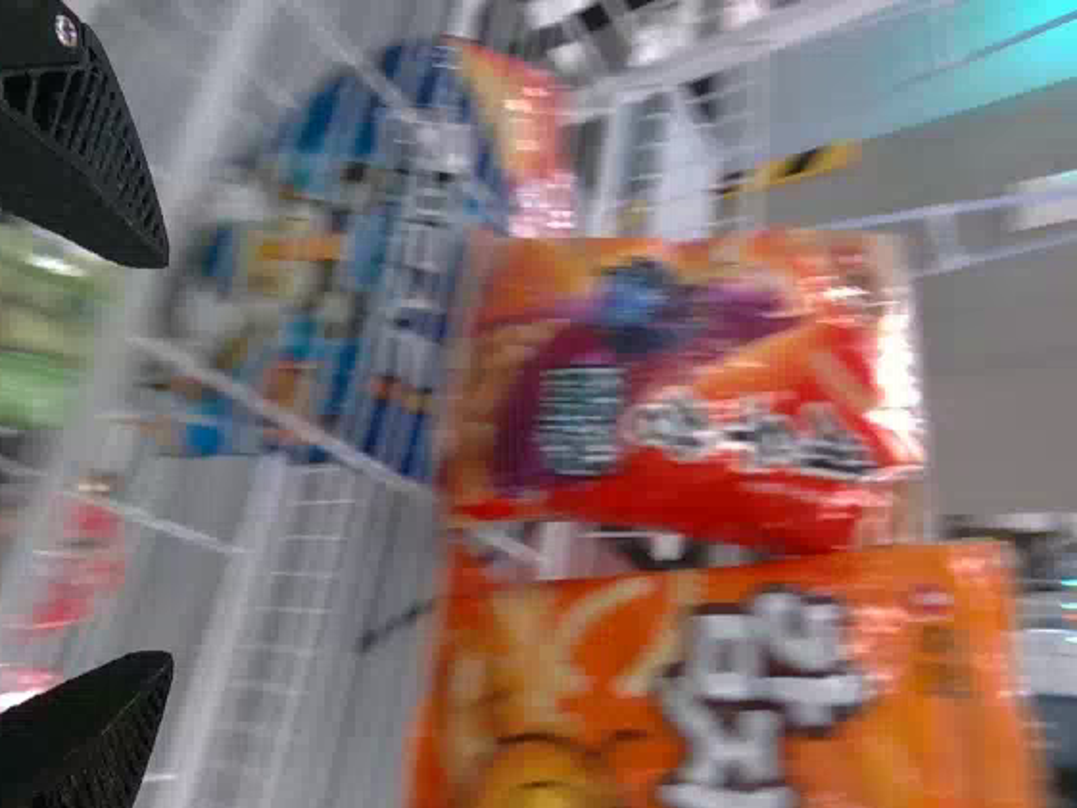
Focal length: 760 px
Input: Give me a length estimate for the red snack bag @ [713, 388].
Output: Around 19.6 centimetres.
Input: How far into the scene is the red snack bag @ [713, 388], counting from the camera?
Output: Around 30.5 centimetres.
